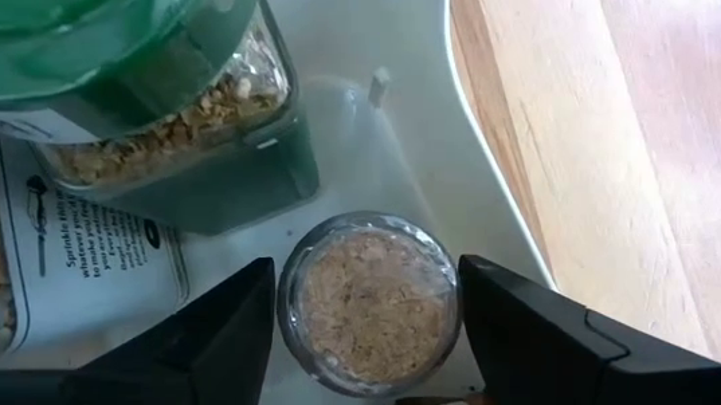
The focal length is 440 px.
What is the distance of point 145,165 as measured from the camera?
66 millimetres

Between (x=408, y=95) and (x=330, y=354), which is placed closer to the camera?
(x=330, y=354)

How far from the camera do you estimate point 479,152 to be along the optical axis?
6.09 inches

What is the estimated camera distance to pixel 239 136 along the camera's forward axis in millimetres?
67

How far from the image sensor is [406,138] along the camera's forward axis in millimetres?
152

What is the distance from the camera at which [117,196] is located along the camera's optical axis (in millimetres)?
73

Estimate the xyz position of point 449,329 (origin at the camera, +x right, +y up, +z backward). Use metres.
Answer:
(0.018, -0.026, -0.089)

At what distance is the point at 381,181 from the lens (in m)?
0.149

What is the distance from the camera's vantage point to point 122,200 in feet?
0.247

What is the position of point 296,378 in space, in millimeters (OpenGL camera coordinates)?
(-21, -56, -136)

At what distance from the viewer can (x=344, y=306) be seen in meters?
0.086

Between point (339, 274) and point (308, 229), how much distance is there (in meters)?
0.059

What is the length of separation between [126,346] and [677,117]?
185 millimetres

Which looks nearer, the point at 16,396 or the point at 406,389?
the point at 16,396

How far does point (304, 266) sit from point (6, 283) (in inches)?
1.95

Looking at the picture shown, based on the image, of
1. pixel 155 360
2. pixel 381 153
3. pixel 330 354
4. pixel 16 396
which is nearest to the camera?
pixel 16 396

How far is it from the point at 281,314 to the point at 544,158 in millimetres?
112

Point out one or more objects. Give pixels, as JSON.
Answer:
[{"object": "glass spice jar", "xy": [369, 302]}]
